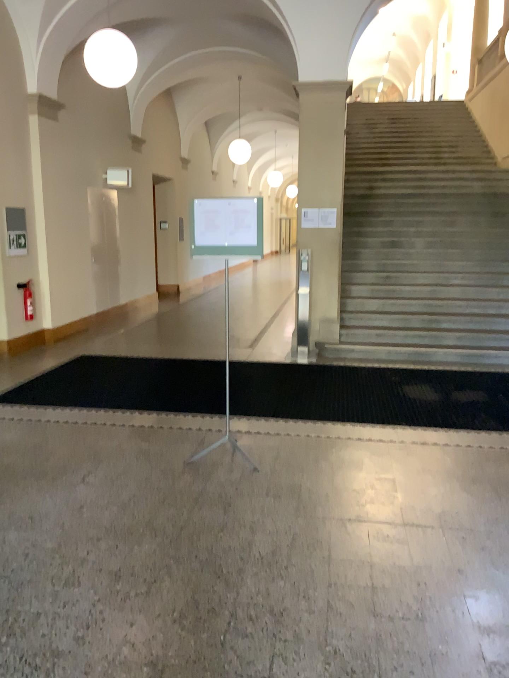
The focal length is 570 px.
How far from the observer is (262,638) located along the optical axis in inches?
88.7

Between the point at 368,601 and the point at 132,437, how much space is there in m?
2.37

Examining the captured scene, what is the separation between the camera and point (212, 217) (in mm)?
3770

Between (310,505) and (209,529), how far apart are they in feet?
2.06

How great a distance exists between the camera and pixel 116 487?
3508 millimetres

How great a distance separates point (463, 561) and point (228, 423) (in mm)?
2254

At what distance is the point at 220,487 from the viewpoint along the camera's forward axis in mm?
3541

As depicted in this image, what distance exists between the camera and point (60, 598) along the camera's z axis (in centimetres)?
247

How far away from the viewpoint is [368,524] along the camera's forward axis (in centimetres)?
309

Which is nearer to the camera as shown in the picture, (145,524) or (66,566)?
(66,566)

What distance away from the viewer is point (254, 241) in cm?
376

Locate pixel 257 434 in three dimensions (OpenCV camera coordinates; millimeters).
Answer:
(29, 807, 4453)

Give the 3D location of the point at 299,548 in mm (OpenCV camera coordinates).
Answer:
(233, 1097, 2871)

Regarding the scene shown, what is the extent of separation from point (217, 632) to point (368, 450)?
211 centimetres

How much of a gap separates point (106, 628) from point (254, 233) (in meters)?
2.43

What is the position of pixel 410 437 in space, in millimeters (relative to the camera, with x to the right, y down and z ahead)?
(1206, 808, 4344)

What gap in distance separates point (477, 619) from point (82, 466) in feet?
8.36

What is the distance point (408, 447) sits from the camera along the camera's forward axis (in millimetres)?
4145

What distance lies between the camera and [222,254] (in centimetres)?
381
